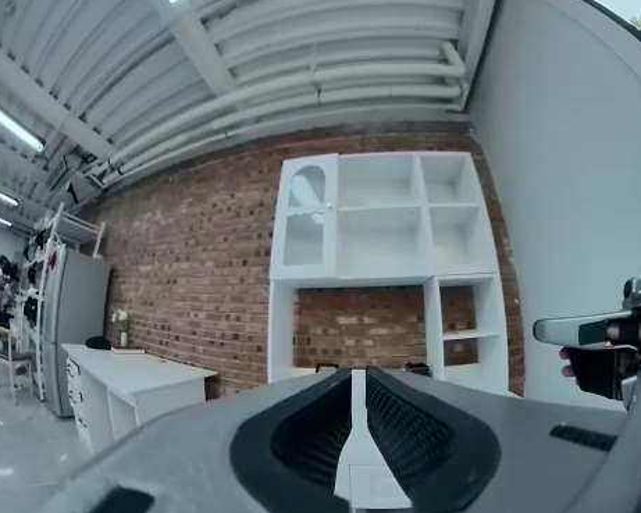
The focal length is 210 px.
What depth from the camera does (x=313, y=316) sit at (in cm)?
113.0

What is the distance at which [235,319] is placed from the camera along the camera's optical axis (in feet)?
4.082

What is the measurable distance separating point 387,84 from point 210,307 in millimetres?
1907

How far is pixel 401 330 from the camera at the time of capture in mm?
992

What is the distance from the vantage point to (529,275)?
0.800 metres

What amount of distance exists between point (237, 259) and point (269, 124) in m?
1.045

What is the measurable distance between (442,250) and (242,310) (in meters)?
1.199

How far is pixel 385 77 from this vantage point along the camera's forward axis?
1.116m

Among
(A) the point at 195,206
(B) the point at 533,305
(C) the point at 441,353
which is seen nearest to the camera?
(C) the point at 441,353

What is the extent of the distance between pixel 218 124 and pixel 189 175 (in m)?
0.572

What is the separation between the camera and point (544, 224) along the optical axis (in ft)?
2.219

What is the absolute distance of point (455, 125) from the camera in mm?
1256

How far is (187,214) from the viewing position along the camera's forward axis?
160.4 cm

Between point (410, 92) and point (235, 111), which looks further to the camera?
point (235, 111)

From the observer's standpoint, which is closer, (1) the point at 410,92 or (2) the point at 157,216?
(1) the point at 410,92

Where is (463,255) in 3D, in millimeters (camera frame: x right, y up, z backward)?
(742, 12, -942)

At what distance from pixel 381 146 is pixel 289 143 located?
69.9cm

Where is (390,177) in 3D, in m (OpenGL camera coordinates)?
(0.380, 0.450, -1.098)

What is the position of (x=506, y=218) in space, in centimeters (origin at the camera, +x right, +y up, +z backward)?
(112.7, 24.5, -98.2)

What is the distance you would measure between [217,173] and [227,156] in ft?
0.571

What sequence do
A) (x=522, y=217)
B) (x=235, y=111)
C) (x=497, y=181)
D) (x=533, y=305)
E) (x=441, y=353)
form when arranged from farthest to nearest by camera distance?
(x=235, y=111)
(x=497, y=181)
(x=522, y=217)
(x=533, y=305)
(x=441, y=353)

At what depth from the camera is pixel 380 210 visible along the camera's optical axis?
911 mm
